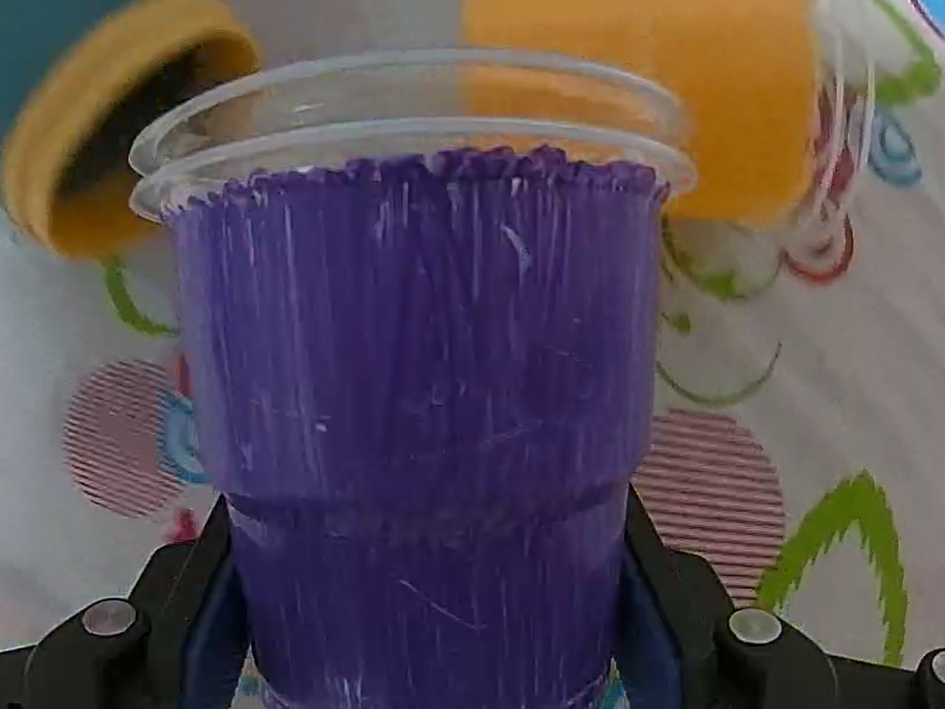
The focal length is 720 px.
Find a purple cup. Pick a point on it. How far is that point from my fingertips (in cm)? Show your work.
Where the fingertips would meet: pixel (422, 481), depth ≈ 13.1 cm
Purple cup: pixel (415, 243), depth ≈ 6.8 cm
Ahead = object depth - fingertip depth = 6.8 - 13.1 = -6.3 cm
Right of the fingertips ≈ -0.1 cm
Down from the fingertips ≈ -4.0 cm
Straight-line distance = √(ahead² + right² + down²) = √((-6.3)² + (-0.1)² + (-4.0)²) = 7.5 cm
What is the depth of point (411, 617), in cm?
7.2
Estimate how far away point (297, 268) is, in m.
0.070
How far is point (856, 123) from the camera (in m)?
0.193
